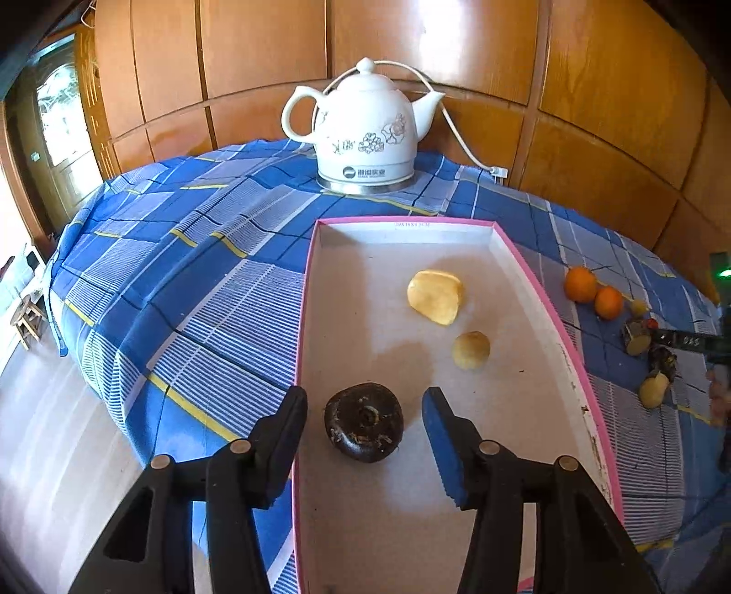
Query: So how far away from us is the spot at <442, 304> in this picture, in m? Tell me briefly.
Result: Roughly 0.201 m from the viewpoint.
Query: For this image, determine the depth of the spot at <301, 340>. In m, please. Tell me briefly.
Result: 0.173 m.
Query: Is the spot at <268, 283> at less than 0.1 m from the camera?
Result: no
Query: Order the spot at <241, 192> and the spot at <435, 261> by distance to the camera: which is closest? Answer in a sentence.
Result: The spot at <435, 261> is closer to the camera.
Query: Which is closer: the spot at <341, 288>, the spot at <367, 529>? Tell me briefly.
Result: The spot at <367, 529>, by the look of it.
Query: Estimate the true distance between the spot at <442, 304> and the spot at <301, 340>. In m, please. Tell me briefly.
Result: 0.104 m or so.
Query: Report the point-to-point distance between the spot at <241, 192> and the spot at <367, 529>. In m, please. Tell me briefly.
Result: Around 0.425 m, point to point.
